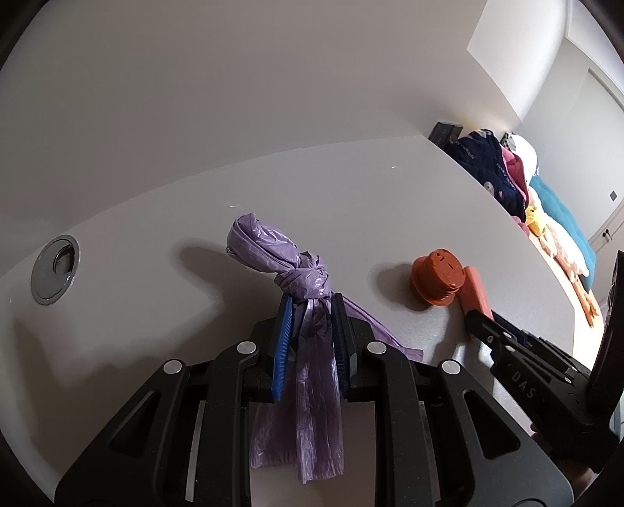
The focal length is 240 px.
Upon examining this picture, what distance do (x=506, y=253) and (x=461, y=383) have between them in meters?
0.304

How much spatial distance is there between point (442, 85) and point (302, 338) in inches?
17.90

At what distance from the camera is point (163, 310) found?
0.124 m

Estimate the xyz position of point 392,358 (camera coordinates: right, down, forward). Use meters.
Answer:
(0.024, 0.034, 0.067)

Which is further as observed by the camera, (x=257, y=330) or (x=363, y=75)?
(x=363, y=75)

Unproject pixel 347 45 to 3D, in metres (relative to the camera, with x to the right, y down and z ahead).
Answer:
(0.032, -0.199, 0.170)

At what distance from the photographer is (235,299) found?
0.142 metres

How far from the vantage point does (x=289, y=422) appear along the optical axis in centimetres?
8.6

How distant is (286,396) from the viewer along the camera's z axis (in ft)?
0.301

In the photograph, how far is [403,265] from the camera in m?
0.193

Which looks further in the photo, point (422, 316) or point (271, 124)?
point (271, 124)

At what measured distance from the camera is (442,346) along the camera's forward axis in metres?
0.155

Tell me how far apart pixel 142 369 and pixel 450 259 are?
0.223 m

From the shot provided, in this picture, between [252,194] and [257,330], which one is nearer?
[257,330]

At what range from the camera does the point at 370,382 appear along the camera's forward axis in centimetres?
6.4

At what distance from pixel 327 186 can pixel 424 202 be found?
12.2cm

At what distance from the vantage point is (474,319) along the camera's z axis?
0.155 meters

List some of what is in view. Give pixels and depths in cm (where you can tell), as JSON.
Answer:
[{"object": "knotted purple plastic bag", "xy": [269, 250], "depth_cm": 12.6}, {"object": "round metal cable grommet", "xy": [55, 269]}]
